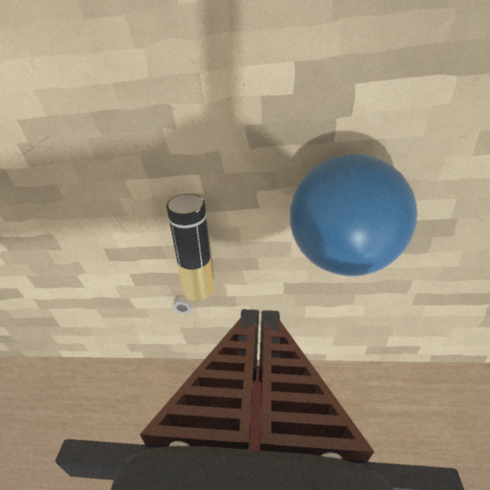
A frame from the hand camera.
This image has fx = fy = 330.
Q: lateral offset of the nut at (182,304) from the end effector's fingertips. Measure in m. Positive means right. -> -0.060
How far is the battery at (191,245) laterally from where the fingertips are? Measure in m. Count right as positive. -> -0.041
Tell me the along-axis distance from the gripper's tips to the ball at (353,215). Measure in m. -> 0.028
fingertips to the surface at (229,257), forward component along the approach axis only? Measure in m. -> 0.081
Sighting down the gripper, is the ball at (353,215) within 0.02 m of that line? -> Nope.
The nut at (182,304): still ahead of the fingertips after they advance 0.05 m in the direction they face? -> Yep.
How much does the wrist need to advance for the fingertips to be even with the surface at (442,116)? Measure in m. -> 0.079
